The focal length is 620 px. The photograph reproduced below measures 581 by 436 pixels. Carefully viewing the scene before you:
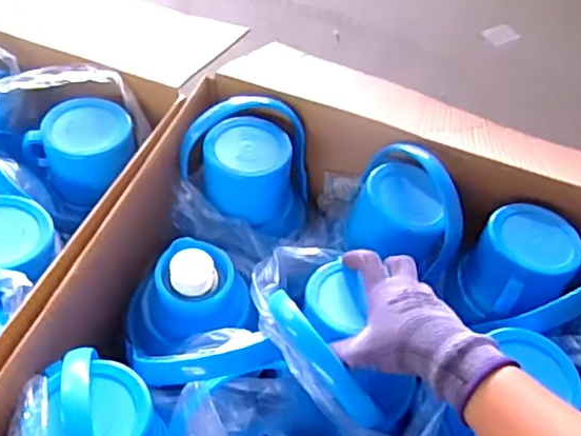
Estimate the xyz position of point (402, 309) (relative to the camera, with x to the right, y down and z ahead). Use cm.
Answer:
(9.3, 7.6, 51.8)

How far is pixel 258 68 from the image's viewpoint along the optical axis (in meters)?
0.874

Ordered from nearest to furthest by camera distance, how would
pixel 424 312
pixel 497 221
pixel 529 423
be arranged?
1. pixel 529 423
2. pixel 424 312
3. pixel 497 221

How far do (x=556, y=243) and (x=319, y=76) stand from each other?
41.8 cm

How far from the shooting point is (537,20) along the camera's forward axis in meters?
1.815

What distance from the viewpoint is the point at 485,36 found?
5.948ft

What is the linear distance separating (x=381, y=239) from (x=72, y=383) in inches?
14.00

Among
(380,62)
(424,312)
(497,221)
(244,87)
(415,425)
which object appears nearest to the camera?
(424,312)

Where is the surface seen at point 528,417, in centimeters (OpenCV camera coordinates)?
(15.9, 13.3, 41.8)

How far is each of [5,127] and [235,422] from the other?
453 mm

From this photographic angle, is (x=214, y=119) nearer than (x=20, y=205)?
No

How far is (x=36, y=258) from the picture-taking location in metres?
0.588

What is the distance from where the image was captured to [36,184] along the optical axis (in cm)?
71.8

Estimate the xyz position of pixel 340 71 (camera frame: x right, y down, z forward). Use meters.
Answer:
(0.077, -0.227, 0.959)

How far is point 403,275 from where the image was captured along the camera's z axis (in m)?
0.583

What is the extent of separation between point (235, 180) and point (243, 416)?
0.865 ft

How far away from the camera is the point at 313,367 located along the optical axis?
1.800 feet

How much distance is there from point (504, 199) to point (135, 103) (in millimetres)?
468

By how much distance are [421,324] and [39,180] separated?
18.98 inches

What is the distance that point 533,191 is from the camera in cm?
74.8

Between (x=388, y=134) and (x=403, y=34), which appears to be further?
(x=403, y=34)

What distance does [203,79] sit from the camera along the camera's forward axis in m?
0.763

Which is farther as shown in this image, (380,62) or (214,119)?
(380,62)
